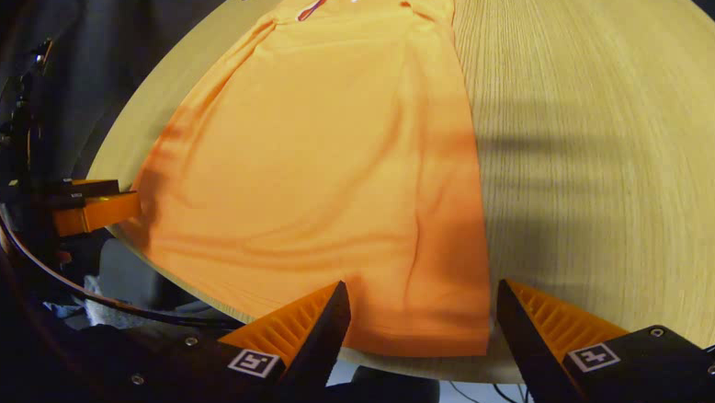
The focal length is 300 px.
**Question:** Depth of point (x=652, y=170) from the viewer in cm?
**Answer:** 12.1cm.

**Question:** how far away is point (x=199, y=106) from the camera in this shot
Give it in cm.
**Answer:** 29.4cm.

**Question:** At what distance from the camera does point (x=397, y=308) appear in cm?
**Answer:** 15.2cm.

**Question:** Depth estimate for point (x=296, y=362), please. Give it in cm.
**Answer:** 8.5cm.

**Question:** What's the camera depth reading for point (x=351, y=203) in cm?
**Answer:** 18.6cm.

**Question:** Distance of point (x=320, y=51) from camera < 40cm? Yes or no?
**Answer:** Yes.

